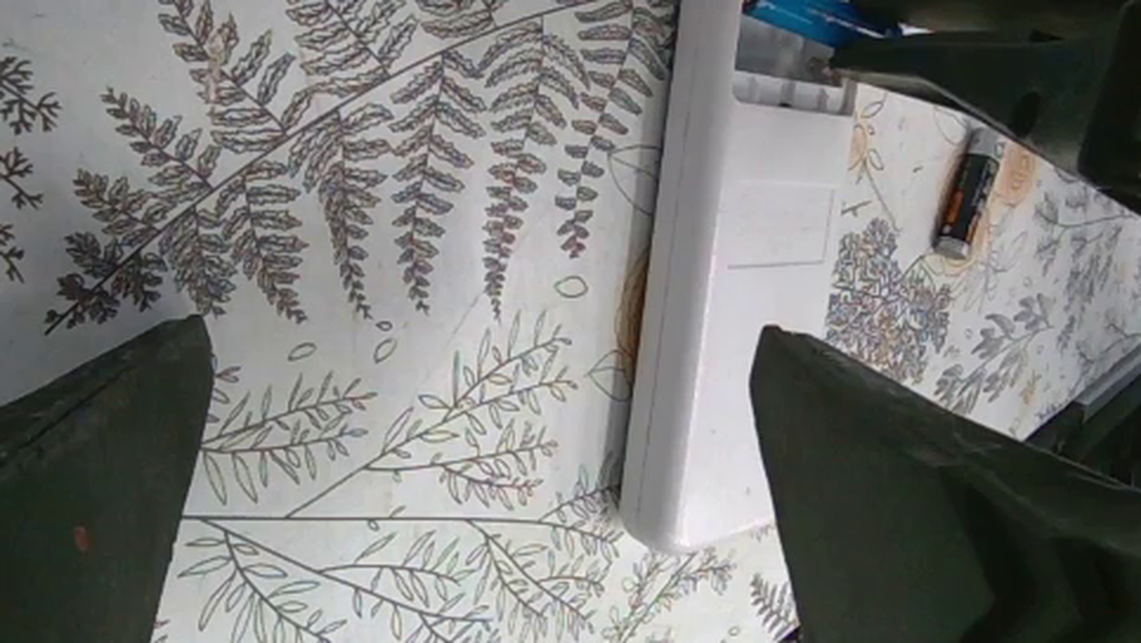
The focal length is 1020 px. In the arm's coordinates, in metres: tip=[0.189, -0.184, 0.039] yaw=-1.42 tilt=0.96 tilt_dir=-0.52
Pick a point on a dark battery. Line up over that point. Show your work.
Dark battery: pixel (960, 216)
Going straight down, the gripper lands at: (357, 313)
Error right in the image ≈ 0.219 m
Error up in the image ≈ -0.006 m, after correcting for the viewing angle (in raw pixels, the point is above the landing spot)
Image right, in the arm's axes = (cos(yaw), sin(yaw)) = (cos(-1.42), sin(-1.42)) = (0.150, -0.989)
Image up, in the arm's axes = (-sin(yaw), cos(yaw)) = (0.989, 0.150)
Move = error right * image right + error up * image up = 0.219 * (0.150, -0.989) + (-0.006) * (0.989, 0.150) = (0.027, -0.217) m
New position = tip + move = (0.189, -0.184) + (0.027, -0.217) = (0.216, -0.401) m
Distance to move = sqrt(0.027^2 + (-0.217)^2) = 0.219 m
Lined up before the move (within 0.02 m)? 0.219 >= 0.02, so no
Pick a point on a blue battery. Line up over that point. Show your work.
Blue battery: pixel (787, 3)
Going straight down, the gripper lands at: (357, 313)
Error right in the image ≈ 0.094 m
Error up in the image ≈ 0.053 m
Image right, in the arm's axes = (cos(yaw), sin(yaw)) = (cos(-1.42), sin(-1.42)) = (0.150, -0.989)
Image up, in the arm's axes = (-sin(yaw), cos(yaw)) = (0.989, 0.150)
Move = error right * image right + error up * image up = 0.094 * (0.150, -0.989) + 0.053 * (0.989, 0.150) = (0.067, -0.085) m
New position = tip + move = (0.189, -0.184) + (0.067, -0.085) = (0.256, -0.269) m
Distance to move = sqrt(0.067^2 + (-0.085)^2) = 0.108 m
Lined up before the move (within 0.02 m)? 0.108 >= 0.02, so no
